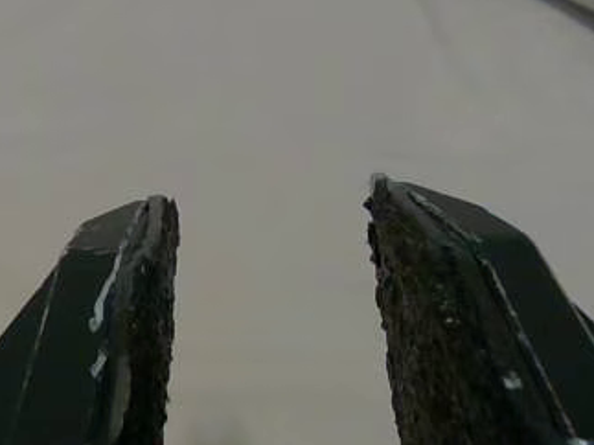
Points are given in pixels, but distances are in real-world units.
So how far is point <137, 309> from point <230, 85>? 29.2 cm.
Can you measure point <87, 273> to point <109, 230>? 1.1 cm.
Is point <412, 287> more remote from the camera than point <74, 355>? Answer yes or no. Yes.
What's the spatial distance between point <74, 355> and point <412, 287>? 4.1 cm.
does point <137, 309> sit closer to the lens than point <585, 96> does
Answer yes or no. Yes.
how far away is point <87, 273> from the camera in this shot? 7.7 cm.
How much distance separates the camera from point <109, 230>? 8.7 cm.
